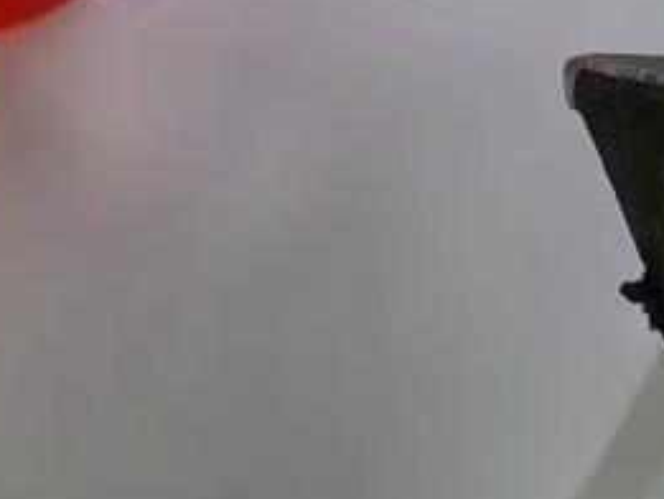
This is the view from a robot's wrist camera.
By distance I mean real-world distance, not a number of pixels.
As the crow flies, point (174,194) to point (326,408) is 2.1 inches.
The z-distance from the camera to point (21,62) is 8.6 inches.
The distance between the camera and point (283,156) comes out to 8.9 inches.
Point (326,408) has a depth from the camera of 8.4 inches.
